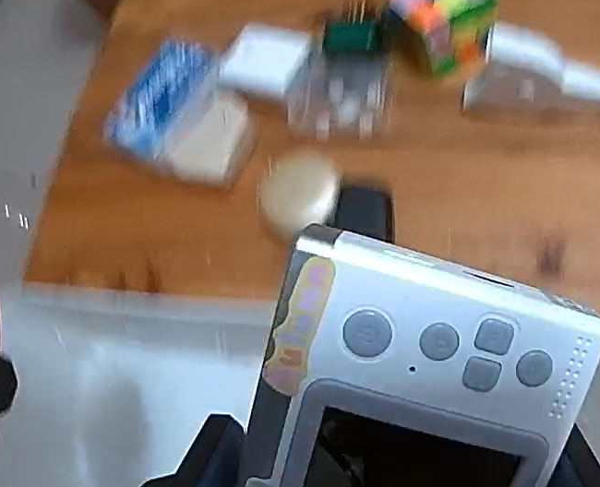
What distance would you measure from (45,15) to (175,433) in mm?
1861

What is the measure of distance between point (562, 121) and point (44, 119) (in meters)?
1.50

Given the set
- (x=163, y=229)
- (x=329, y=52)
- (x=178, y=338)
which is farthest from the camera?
(x=163, y=229)

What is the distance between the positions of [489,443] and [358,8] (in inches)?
12.96

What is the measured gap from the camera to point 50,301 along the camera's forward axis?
0.922 ft

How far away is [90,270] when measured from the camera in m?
0.38

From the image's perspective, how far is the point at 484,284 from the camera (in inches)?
3.47

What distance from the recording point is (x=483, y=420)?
0.09m

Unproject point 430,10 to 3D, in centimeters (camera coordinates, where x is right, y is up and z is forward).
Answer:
(7.2, 13.7, 30.6)

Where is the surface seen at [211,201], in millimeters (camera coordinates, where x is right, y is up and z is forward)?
(-58, 27, 368)

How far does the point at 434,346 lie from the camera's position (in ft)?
0.29

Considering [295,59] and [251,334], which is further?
[295,59]

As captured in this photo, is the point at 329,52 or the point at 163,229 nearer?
the point at 329,52

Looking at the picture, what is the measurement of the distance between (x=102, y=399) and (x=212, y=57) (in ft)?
0.77

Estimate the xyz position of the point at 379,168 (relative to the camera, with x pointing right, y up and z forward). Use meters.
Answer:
(0.047, 0.045, 0.338)

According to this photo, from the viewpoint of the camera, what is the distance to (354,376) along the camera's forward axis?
9.1 centimetres

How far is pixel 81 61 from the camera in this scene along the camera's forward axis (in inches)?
60.24

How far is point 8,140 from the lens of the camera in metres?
1.52

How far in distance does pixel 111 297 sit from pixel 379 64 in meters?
0.23

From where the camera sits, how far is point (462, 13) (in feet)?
1.00

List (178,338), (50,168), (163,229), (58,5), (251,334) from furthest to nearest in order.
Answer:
(58,5) → (50,168) → (163,229) → (178,338) → (251,334)

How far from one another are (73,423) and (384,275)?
0.31 m

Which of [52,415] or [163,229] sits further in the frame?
[163,229]
